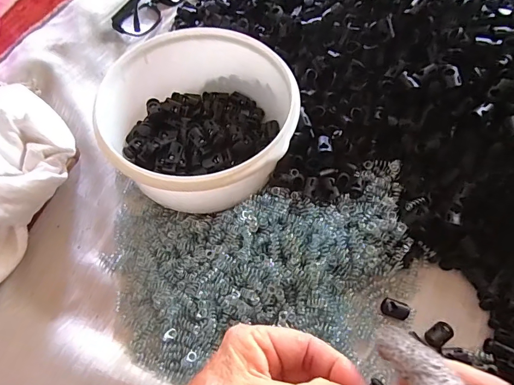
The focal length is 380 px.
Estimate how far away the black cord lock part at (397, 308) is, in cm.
30.7
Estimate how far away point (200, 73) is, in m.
0.30
